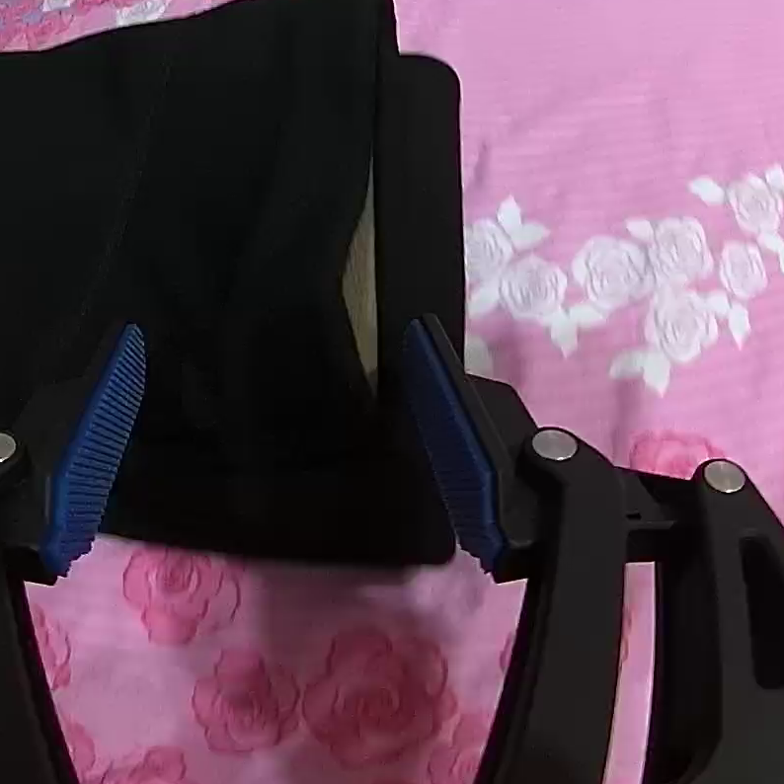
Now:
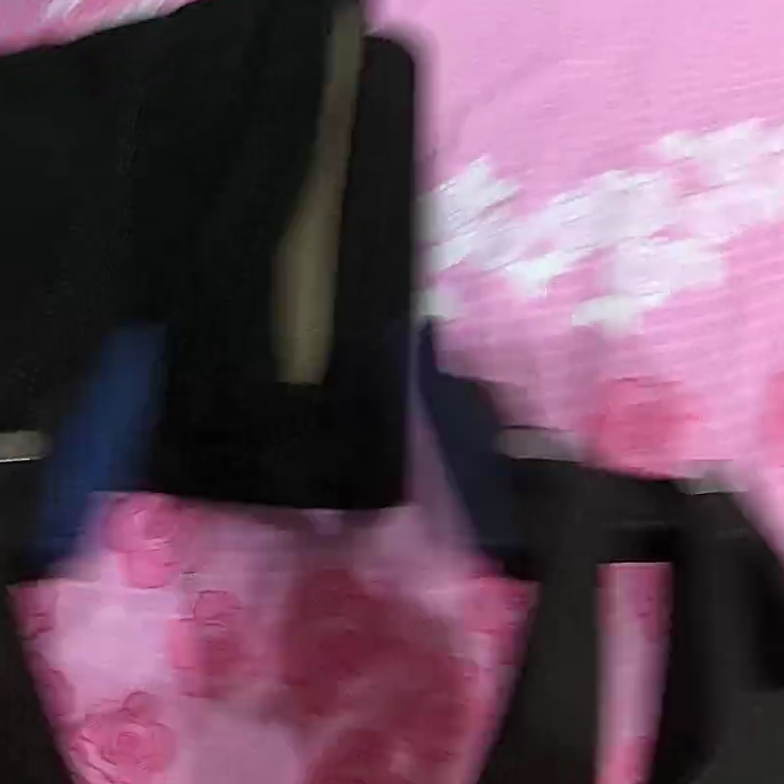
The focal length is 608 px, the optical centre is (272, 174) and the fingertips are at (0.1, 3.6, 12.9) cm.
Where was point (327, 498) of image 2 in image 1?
[364, 557]
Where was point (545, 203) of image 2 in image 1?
[575, 247]
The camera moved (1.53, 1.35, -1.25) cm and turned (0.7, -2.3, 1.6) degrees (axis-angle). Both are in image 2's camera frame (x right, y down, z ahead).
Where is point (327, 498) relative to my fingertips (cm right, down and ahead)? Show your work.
Match in image 1: (364, 557)
Lens distortion: too large to triangulate
Estimated depth ≈ 13.7 cm
Right of the camera ≈ 1.4 cm
Down from the camera ≈ 8.2 cm
From the fingertips = (right, down, depth) − fingertips = (1.4, 8.2, 13.7) − (0.1, 3.6, 12.9) = (1.3, 4.6, 0.8) cm
Would closing now pinch that exact spot? no
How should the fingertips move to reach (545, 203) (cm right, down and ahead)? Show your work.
Match in image 1: (575, 247)
Lens distortion: too large to triangulate
Estimated depth ≈ 18.4 cm
Right of the camera ≈ 8.9 cm
Down from the camera ≈ 1.0 cm
From the fingertips = (right, down, depth) − fingertips = (8.9, 1.0, 18.4) − (0.1, 3.6, 12.9) = (8.8, -2.6, 5.5) cm
Would closing now pinch that exact spot? no
